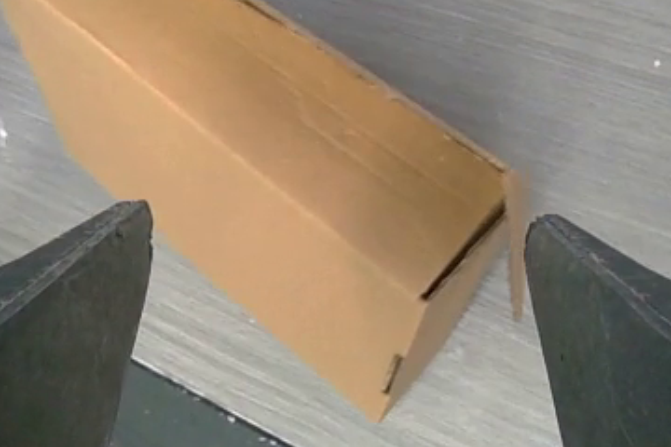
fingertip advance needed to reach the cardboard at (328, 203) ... 7.1 centimeters
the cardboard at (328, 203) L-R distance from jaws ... 0.5 centimeters to the left
